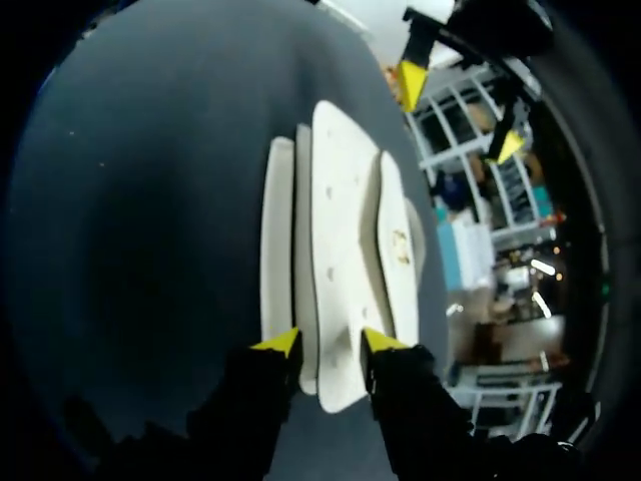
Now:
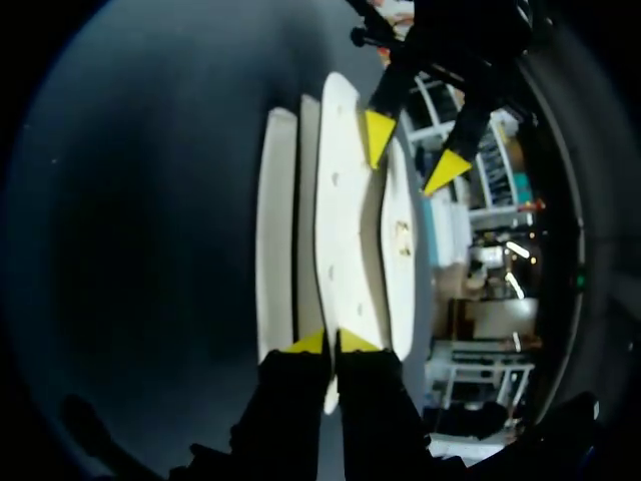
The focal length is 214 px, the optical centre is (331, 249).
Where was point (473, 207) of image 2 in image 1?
[495, 228]
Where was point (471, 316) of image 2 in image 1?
[497, 339]
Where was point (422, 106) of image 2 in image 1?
[438, 129]
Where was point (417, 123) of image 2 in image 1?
[435, 147]
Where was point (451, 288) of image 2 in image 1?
[477, 312]
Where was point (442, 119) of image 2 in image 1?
[459, 140]
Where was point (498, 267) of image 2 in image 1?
[525, 287]
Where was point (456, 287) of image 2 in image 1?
[482, 311]
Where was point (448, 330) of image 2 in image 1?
[474, 355]
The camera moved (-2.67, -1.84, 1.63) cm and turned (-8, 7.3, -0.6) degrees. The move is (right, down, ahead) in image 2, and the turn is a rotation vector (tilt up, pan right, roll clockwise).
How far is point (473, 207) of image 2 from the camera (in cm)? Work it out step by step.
In image 1: (495, 228)
Lens distortion: too large to triangulate
Estimated depth ≈ 232.4 cm
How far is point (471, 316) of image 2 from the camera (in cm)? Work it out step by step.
In image 1: (497, 339)
Lens distortion: too large to triangulate
Estimated depth ≈ 323.6 cm
